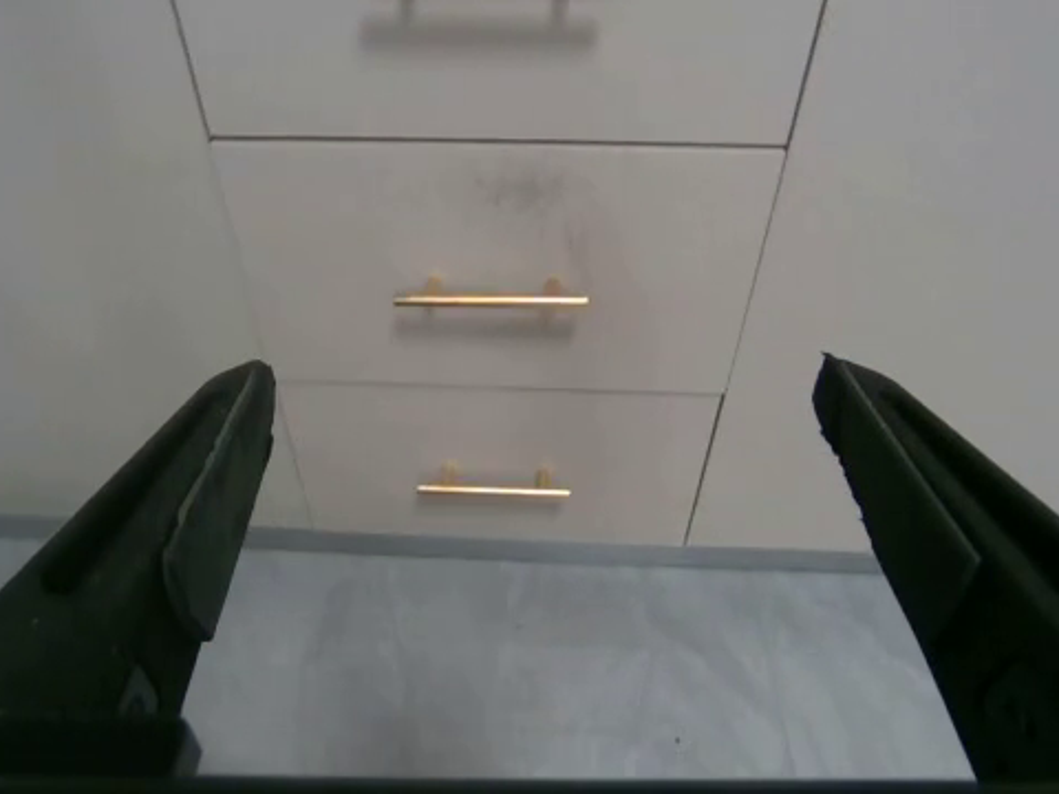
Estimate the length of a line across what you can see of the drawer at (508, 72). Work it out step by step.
True size ≈ 41.7 cm
Opposite edges: (195, 72), (801, 72)
Size in pixels = 801 − 195 = 606 px
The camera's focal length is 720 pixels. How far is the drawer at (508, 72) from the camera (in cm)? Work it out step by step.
Distance from the camera = focal length × true size / size in pixels = 720 × 41.7 / 606 = 49.5 cm
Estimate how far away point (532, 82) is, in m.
0.50
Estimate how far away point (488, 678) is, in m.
0.76
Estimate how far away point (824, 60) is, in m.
0.48
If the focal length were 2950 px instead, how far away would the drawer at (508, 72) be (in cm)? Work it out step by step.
Distance from the camera = focal length × true size / size in pixels = 2950 × 41.7 / 606 = 203.0 cm
